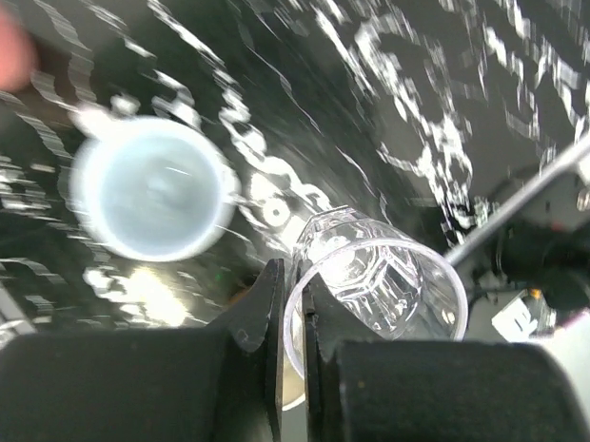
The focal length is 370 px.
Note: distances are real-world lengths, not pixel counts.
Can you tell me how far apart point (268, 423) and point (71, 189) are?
0.970ft

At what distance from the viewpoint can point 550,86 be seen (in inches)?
14.43

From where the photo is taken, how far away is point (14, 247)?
11.92 inches

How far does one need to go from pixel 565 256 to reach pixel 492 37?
21.8 centimetres

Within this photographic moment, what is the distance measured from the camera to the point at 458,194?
0.36 m

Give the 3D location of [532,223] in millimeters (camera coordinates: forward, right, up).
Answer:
(361, 235, -3)

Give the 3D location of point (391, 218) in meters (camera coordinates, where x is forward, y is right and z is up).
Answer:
(0.352, 0.092, 0.003)

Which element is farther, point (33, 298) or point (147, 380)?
point (33, 298)

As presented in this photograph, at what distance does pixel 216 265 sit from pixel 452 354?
31.0 centimetres

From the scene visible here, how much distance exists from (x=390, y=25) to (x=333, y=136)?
115 millimetres

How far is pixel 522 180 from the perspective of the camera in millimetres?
371

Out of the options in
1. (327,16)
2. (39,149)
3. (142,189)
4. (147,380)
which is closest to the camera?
(147,380)

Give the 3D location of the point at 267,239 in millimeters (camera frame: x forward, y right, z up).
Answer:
(335, -24, -16)

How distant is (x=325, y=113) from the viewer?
333 mm

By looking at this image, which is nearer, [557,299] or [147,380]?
[147,380]

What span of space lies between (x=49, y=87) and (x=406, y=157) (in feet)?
1.02

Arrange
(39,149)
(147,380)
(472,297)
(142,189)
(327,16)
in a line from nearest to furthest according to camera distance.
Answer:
(147,380) → (142,189) → (39,149) → (327,16) → (472,297)

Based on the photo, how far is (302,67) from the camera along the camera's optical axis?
32.6cm

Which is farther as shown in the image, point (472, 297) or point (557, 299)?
point (472, 297)

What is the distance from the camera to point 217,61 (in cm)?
31.5

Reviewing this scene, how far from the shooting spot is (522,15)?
0.35 m

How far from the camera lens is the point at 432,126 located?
350 mm

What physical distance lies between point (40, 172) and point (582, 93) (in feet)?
1.69
